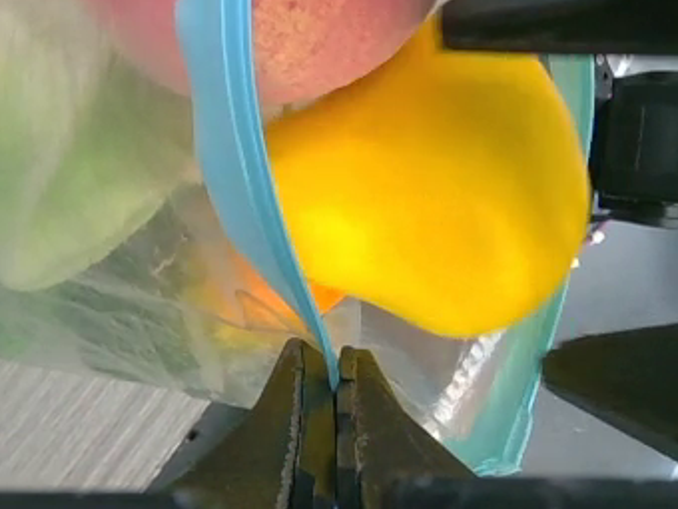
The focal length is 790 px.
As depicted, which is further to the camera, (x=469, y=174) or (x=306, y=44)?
(x=469, y=174)

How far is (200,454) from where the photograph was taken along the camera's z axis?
41.6 cm

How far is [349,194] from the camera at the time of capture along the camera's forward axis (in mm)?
164

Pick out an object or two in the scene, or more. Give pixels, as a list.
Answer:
- pale green cabbage (8,114)

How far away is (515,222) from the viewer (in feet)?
0.556

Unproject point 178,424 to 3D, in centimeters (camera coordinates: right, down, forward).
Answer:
(-8.2, 8.7, 40.1)

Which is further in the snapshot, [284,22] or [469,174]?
[469,174]

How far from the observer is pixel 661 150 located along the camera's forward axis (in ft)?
1.410

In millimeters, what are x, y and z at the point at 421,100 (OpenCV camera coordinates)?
(17, -32, 164)

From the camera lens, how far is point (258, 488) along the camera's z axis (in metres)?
0.080

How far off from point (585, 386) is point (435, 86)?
76 mm

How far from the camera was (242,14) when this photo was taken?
11.6cm

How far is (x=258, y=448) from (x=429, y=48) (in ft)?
0.337

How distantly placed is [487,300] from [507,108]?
0.139ft

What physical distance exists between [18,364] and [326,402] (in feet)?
0.888

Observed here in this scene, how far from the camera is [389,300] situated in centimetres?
17.7

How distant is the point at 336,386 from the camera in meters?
0.119
